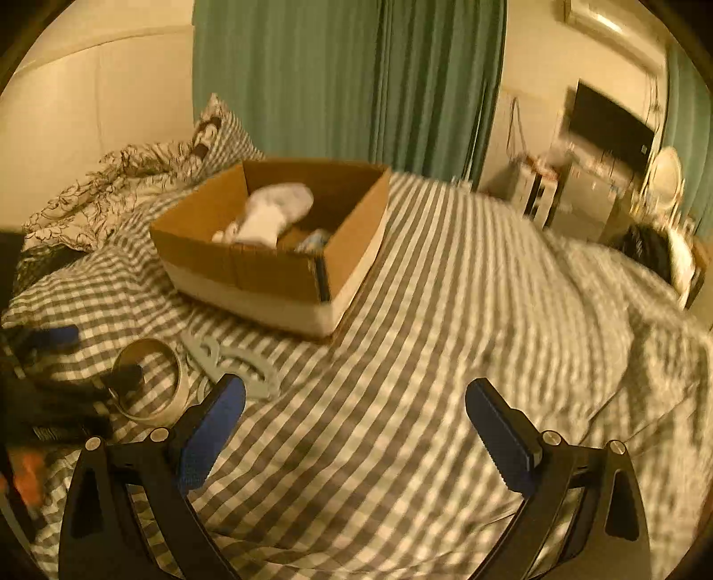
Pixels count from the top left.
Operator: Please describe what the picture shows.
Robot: The picture shows a bedroom in which an open cardboard box, a roll of tape and a grey-green tool-like object lie on a checked bedspread in front of a gripper, with green curtains and a wall-mounted screen in the background.
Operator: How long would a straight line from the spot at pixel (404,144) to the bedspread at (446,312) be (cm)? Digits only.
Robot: 211.2
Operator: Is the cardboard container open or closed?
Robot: The cardboard container is open at the top.
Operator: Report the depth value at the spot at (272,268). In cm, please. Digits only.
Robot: 19.9
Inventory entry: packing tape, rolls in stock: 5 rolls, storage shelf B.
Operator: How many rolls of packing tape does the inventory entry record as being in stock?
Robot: The inventory entry records 5 rolls of packing tape in stock.
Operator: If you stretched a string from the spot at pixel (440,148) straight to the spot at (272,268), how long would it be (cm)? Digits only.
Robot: 214.1
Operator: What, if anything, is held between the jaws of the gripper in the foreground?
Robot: Nothing
